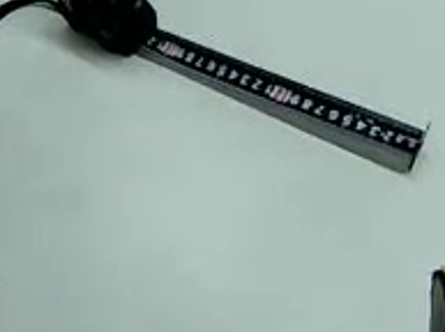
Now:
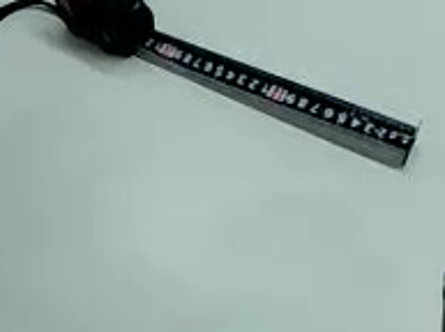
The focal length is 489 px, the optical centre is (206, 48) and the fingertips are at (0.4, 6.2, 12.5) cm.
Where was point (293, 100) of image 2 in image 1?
[297, 101]
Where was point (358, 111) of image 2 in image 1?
[363, 114]
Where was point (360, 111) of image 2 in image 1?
[366, 114]
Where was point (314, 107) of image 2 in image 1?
[319, 108]
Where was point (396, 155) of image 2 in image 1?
[402, 159]
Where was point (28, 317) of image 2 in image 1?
[28, 318]
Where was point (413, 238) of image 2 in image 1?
[419, 242]
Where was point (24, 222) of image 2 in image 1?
[23, 222]
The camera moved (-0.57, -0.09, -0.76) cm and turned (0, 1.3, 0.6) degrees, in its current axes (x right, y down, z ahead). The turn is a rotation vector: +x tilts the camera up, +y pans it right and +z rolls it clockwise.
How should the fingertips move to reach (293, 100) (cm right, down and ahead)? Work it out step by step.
Same point in image 1: (297, 101)
Lens distortion: small
Corrected for the turn = (297, 101) rotated by (0, -1.3, -0.6) degrees = (286, 100)
Disparity in x = 286 - 293 = -7 px, too small to triangulate
Depth by eye ≈ 33.5 cm
Right of the camera = (x - centre x) · depth / focal length = (293 - 206) · 33.5 / 489 = 6.0 cm
Down from the camera = (y - centre y) · depth / focal length = (100 - 48) · 33.5 / 489 = 3.6 cm
From the fingertips = (right, down, depth) - fingertips = (6.0, 3.6, 33.5) - (0.4, 6.2, 12.5) = (5.6, -2.6, 21.0) cm
Would the fingertips close on that exact spot? no
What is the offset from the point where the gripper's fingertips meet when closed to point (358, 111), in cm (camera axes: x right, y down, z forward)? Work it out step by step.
Same point in image 1: (363, 114)
Lens distortion: small
Corrected for the turn = (363, 114) rotated by (0, -1.3, -0.6) degrees = (352, 112)
Disparity in x = 352 - 358 = -6 px, too small to triangulate
Depth by eye ≈ 31.6 cm
Right of the camera ≈ 10.2 cm
Down from the camera ≈ 4.2 cm
From the fingertips = (right, down, depth) - fingertips = (10.2, 4.2, 31.6) - (0.4, 6.2, 12.5) = (9.8, -2.0, 19.1) cm
Would the fingertips close on that exact spot? no
